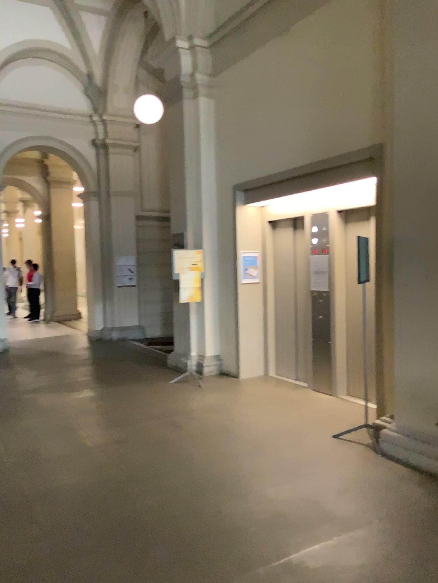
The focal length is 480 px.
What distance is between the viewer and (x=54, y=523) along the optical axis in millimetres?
2990

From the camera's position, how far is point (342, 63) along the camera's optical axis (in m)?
4.88

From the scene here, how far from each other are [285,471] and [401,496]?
2.74ft

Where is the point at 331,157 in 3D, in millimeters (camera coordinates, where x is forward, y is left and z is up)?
(4895, -1142, 1298)

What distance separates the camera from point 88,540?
281 centimetres

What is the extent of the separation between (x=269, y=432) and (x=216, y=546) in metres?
1.82

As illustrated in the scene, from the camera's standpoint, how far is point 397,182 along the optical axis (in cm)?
387

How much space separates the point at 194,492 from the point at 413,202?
2.67 meters

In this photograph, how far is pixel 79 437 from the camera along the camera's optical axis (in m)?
4.44

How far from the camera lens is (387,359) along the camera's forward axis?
4.09m

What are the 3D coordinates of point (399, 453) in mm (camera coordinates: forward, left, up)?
(3750, -1406, -1306)

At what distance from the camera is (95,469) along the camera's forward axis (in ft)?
12.3

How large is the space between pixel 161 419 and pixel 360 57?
4.07 metres

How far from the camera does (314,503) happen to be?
317 centimetres

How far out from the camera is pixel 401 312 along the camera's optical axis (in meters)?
3.86

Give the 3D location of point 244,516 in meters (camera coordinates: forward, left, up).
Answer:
(3.03, -0.16, -1.45)

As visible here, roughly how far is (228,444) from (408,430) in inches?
58.7
